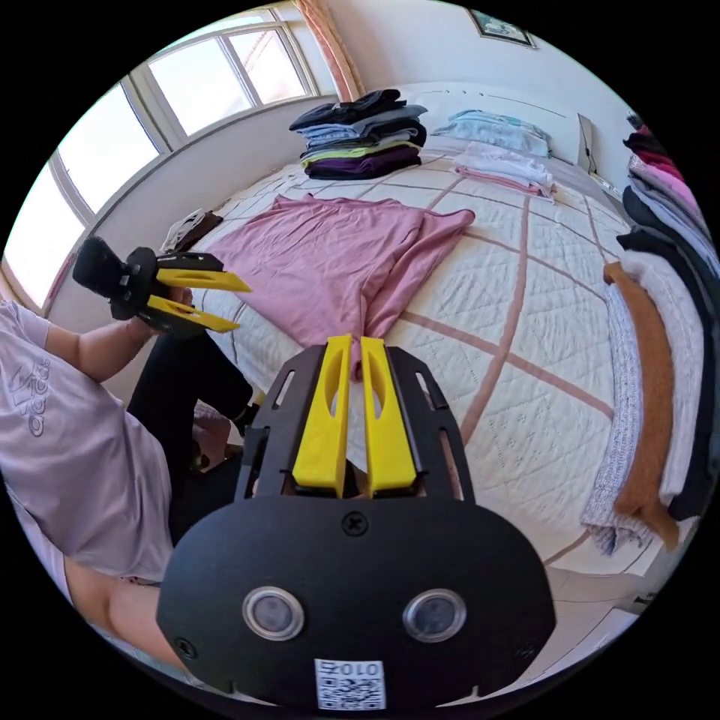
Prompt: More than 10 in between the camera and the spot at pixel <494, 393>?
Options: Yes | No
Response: No

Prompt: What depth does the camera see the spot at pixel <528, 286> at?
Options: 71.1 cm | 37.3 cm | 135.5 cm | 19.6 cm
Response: 19.6 cm

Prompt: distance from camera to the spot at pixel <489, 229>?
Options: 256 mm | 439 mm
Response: 256 mm

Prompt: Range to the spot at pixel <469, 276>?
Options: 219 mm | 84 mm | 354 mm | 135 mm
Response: 219 mm

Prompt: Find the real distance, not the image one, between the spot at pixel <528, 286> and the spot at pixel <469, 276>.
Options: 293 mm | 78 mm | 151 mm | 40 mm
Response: 78 mm

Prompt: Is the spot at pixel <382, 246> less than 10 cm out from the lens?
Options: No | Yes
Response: No

